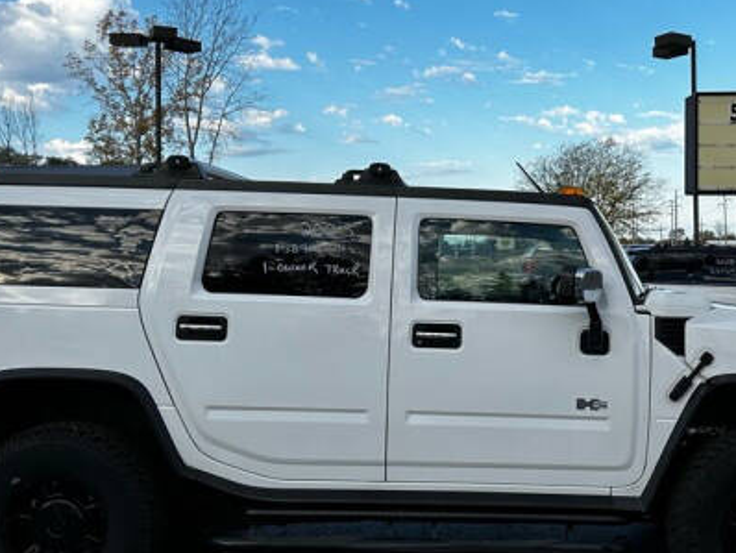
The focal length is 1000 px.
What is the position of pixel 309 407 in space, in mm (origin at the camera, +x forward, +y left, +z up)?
(4440, 243, -568)

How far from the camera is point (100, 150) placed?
31.4m

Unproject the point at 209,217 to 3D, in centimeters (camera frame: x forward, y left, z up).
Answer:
(459, 70, 27)

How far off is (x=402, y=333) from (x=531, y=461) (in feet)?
2.59

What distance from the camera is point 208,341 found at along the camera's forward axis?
448 centimetres

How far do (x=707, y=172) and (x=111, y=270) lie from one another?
1075 cm

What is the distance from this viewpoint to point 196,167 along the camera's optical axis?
15.9 ft

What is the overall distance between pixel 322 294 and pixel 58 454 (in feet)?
4.33

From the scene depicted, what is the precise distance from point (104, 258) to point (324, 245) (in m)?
0.98

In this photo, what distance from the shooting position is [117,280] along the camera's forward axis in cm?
459

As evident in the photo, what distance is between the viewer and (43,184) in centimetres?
475

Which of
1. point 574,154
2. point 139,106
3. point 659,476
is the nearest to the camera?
point 659,476

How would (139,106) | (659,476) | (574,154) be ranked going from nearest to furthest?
(659,476), (139,106), (574,154)

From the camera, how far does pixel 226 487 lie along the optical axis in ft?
14.7

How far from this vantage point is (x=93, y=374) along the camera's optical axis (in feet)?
14.9

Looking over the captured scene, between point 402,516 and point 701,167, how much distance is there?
10.4 meters

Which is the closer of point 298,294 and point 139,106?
point 298,294

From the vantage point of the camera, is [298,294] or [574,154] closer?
[298,294]

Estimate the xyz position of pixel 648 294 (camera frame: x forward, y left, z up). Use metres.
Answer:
(4.39, -1.26, -0.09)

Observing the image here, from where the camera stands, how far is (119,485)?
4514 mm

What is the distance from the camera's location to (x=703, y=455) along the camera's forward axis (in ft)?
14.0

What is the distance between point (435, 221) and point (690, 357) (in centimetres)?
128
